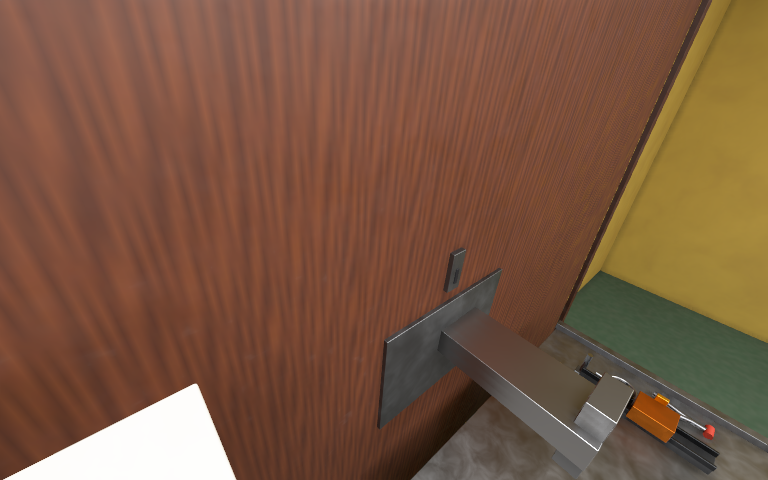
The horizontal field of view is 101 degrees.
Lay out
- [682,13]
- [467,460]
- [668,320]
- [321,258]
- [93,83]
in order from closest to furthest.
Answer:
[93,83] < [321,258] < [467,460] < [682,13] < [668,320]

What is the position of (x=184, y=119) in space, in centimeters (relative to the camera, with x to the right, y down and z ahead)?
(-16.6, -10.0, 26.5)

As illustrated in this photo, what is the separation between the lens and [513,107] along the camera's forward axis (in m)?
0.587

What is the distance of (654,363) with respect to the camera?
2.250 m

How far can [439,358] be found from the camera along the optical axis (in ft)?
2.739

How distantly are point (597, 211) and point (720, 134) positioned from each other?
1.984m

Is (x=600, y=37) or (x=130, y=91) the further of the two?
(x=600, y=37)

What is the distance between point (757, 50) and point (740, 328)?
2070 millimetres

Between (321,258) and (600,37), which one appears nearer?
(321,258)

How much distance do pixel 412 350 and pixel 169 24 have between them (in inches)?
26.01

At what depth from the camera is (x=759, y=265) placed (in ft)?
7.879

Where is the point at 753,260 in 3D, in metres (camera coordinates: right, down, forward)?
(2.801, 0.155, 2.418)

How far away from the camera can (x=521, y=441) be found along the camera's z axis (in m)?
0.895

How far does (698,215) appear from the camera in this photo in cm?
257.7

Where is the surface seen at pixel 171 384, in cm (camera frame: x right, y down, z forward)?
(-23.9, 16.3, 35.9)

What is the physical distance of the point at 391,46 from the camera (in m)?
0.365

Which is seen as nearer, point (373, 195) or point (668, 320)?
point (373, 195)

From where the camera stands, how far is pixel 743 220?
2.397 m

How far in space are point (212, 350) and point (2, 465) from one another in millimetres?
178

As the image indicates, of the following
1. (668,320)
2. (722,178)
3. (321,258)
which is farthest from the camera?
(668,320)

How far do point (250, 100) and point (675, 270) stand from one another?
368.2cm

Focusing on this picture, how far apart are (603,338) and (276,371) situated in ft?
9.003

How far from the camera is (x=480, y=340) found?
747 millimetres
